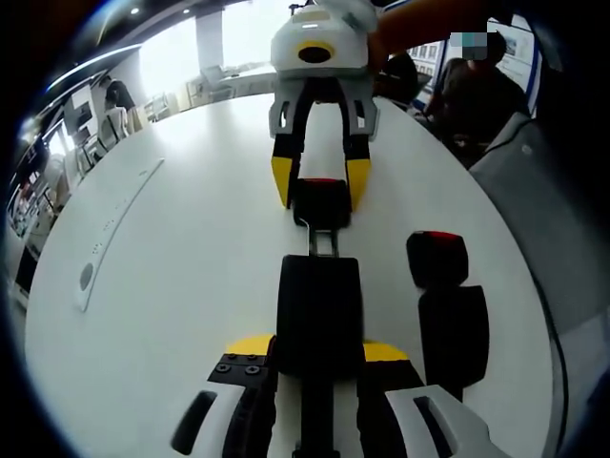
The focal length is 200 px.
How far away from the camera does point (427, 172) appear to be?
0.877 feet

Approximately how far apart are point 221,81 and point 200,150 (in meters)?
2.07

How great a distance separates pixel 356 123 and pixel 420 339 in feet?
0.62

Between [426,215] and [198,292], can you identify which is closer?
[198,292]

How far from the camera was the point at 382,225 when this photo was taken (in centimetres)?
19.6

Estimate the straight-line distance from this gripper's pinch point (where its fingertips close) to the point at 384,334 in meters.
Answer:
0.05

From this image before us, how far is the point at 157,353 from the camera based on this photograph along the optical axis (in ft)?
0.36

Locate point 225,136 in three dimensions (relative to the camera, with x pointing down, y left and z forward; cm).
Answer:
(-20.5, 17.1, 32.0)

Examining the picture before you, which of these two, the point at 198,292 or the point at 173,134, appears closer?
the point at 198,292

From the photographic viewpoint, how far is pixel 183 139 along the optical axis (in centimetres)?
33.4

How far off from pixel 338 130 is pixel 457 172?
9.29 inches

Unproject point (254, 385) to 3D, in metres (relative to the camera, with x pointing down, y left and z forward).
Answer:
(0.054, 0.023, 0.061)

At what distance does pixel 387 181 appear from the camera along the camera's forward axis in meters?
0.24

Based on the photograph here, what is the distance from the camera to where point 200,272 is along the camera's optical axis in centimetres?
15.8

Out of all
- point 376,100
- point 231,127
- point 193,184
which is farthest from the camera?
point 376,100

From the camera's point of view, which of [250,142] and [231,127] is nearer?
[250,142]

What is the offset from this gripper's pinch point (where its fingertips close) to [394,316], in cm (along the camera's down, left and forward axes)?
(-0.2, -5.8, 2.7)

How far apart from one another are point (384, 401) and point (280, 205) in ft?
0.63

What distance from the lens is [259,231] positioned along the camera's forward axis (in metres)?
0.19

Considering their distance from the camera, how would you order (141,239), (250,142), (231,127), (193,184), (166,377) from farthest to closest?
(231,127), (250,142), (193,184), (141,239), (166,377)

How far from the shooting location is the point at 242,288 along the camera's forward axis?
0.501 feet

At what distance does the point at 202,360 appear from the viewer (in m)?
0.12

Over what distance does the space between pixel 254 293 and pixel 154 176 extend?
29.7 cm

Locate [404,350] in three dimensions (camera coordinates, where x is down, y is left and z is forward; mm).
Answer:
(80, -67, 126)

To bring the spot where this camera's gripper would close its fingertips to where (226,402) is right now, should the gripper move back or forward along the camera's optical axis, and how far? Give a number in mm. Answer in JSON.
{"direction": "back", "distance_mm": 70}

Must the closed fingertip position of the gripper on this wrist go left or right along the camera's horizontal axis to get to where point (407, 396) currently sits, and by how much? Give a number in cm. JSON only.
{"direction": "right", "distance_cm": 2.8}

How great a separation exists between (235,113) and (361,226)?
18.36 inches
